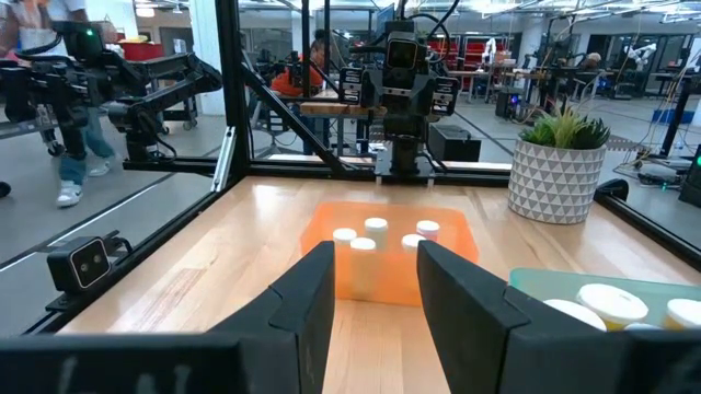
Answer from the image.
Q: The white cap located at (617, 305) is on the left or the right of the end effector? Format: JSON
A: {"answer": "right"}
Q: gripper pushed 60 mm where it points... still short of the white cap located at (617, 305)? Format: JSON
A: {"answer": true}
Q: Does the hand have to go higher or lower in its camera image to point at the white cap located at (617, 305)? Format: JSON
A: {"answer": "down"}
